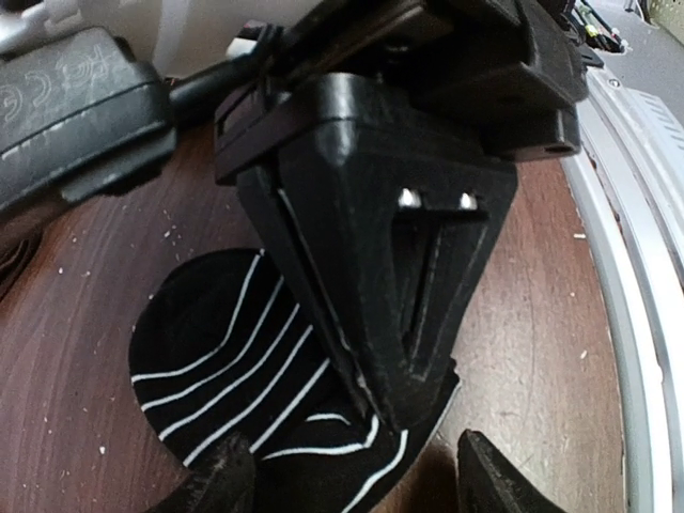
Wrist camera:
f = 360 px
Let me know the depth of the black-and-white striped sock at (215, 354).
4.8 inches.
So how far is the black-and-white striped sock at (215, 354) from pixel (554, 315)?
5.1 inches.
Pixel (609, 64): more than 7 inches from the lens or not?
Yes.
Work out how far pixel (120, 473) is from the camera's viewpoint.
4.0 inches.
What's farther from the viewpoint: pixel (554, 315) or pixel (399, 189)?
Pixel (554, 315).
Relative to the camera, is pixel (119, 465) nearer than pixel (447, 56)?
No.
